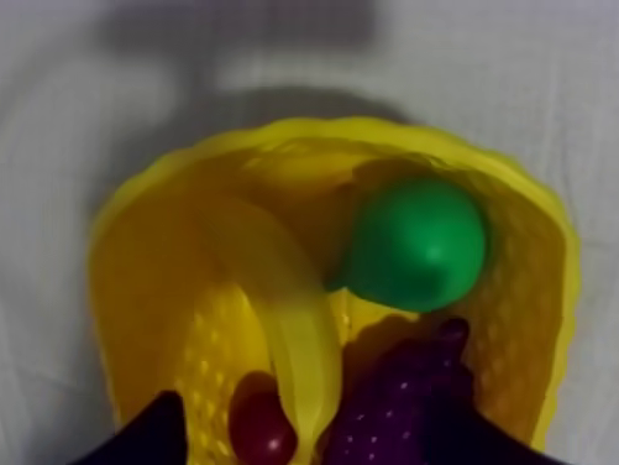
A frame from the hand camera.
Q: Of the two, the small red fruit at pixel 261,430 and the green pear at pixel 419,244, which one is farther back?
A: The small red fruit
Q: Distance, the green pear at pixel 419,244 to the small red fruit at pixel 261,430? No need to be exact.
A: 15 centimeters
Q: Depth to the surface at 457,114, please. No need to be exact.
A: 25 centimeters
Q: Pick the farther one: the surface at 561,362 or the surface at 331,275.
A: The surface at 331,275
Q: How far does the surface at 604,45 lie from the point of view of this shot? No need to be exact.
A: 22 centimeters
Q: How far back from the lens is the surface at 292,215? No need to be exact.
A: 25 centimeters
